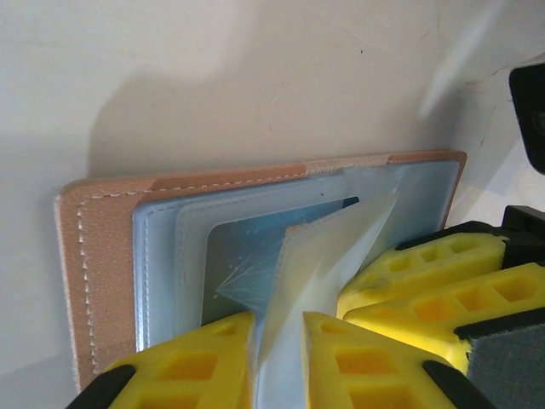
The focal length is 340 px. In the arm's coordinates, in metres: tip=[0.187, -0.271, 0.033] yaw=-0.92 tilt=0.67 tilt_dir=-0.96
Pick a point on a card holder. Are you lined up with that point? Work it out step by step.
Card holder: at (94, 256)
Where the gripper would land if lowered straight down: (256, 307)
Gap right in the picture ≈ -0.037 m
Gap up in the picture ≈ 0.033 m
Picture right, in the arm's axes = (cos(yaw), sin(yaw)) = (cos(-0.92), sin(-0.92)) = (0.606, -0.796)
Picture up, in the arm's axes = (-sin(yaw), cos(yaw)) = (0.796, 0.606)
Move = gap right * picture right + gap up * picture up = -0.037 * (0.606, -0.796) + 0.033 * (0.796, 0.606) = (0.004, 0.049) m
Target = tip + move = (0.187, -0.271) + (0.004, 0.049) = (0.191, -0.222) m
Distance to move = sqrt(0.004^2 + 0.049^2) = 0.049 m
Lined up (within 0.02 m)? 0.049 >= 0.02, so no
